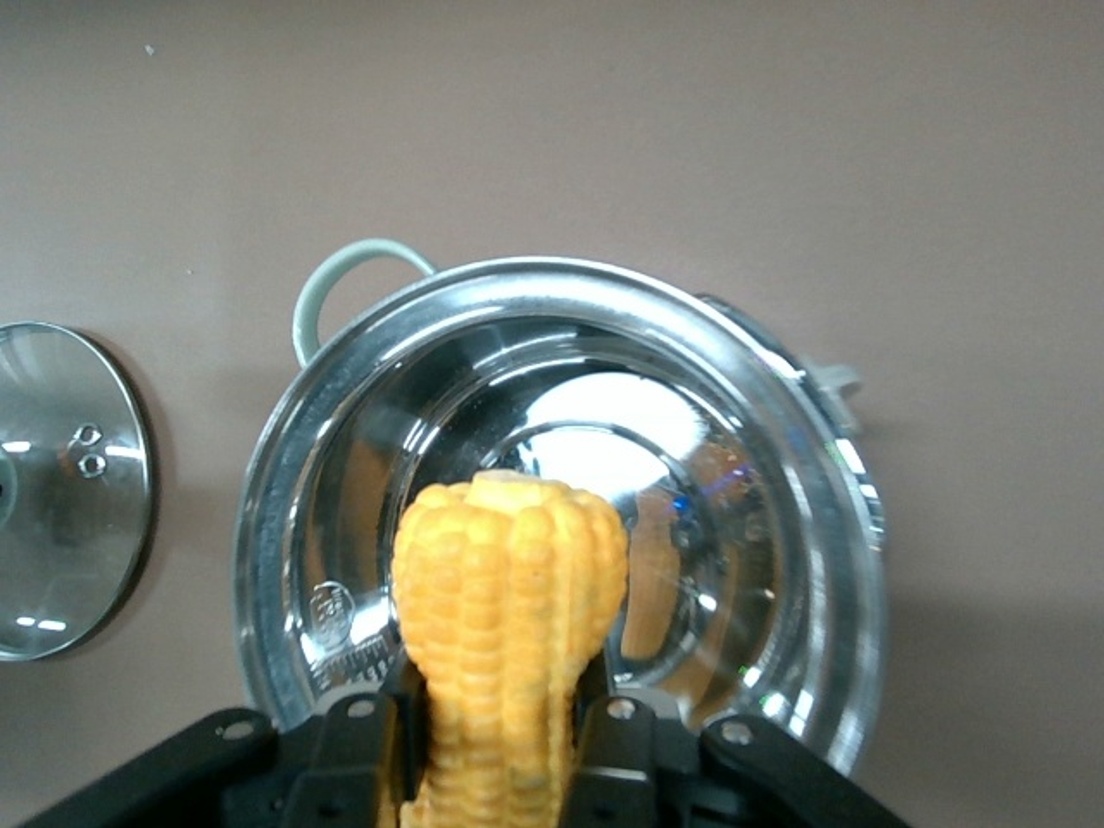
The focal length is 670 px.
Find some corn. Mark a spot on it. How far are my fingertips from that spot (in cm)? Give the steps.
Where the fingertips would meet: at (512, 659), depth ≈ 16.4 cm
Corn: at (508, 564), depth ≈ 12.5 cm
Forward = object depth − fingertip depth = 12.5 − 16.4 = -3.9 cm
Right of the fingertips ≈ 0.2 cm
Down from the fingertips ≈ -3.2 cm
Distance = √(forward² + right² + down²) = √((-3.9)² + 0.2² + (-3.2)²) = 5.0 cm
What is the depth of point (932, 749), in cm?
30.9
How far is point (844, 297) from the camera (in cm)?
33.2
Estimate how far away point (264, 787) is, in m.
0.105
